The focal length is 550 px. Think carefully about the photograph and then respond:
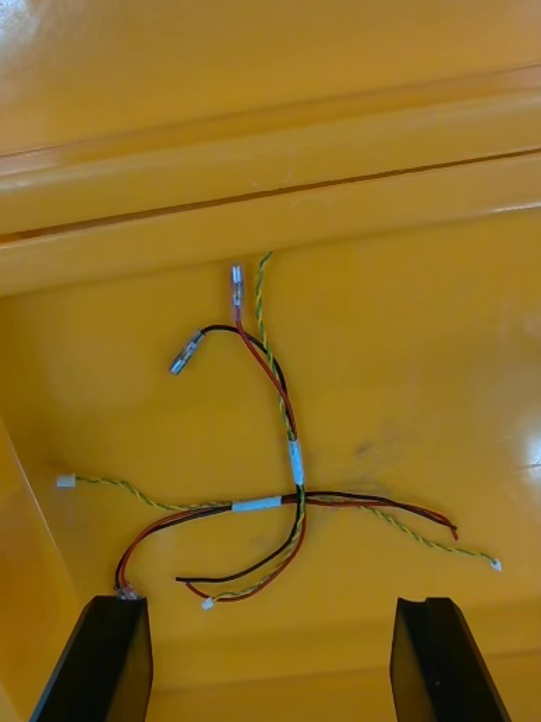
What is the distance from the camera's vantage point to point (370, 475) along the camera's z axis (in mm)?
261

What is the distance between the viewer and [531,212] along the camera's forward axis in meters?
0.209

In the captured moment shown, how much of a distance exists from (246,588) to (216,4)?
0.864 feet

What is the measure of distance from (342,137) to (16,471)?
0.213 metres

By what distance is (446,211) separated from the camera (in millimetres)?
146

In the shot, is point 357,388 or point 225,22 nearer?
point 225,22

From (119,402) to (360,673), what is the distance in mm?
214

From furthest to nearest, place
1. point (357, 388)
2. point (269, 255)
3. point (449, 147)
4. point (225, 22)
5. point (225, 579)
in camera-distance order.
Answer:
point (225, 579) → point (357, 388) → point (269, 255) → point (225, 22) → point (449, 147)

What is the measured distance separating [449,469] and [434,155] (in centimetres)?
16.4

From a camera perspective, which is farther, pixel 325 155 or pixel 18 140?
pixel 18 140

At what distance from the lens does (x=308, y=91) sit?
0.190 metres

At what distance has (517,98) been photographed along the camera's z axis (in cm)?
13.5

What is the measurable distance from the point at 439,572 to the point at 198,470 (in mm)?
137

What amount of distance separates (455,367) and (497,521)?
9.1cm

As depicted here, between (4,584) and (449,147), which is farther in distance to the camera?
(4,584)

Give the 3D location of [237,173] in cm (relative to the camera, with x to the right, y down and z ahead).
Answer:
(-0.9, -4.9, 14.2)

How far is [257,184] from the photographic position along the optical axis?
0.143 metres

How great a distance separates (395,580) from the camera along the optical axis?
289 millimetres

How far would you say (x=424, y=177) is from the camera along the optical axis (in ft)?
0.466

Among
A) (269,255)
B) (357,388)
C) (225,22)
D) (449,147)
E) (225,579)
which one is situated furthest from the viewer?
(225,579)

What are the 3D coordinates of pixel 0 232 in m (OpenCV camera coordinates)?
(-0.074, -0.035, 0.149)

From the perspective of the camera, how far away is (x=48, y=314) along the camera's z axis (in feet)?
0.747

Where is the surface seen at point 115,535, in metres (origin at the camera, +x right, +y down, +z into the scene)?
(-0.078, 0.087, 0.277)
